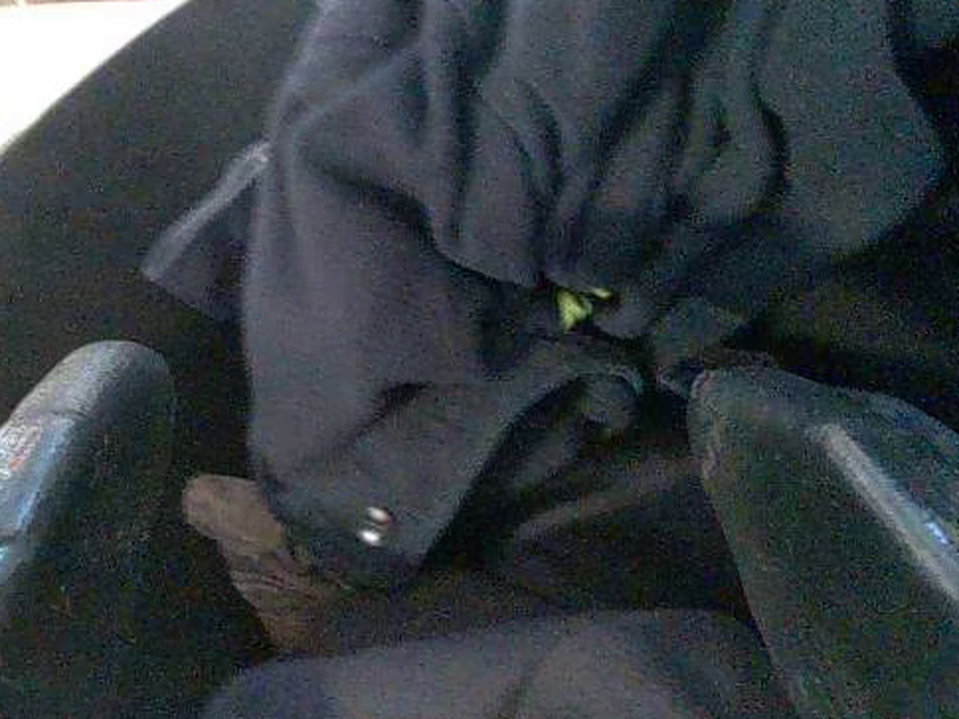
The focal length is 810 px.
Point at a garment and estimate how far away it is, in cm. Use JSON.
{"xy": [608, 60], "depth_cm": 13.9}
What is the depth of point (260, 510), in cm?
23.7
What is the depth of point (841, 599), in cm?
7.2
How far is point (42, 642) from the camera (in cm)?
6.3
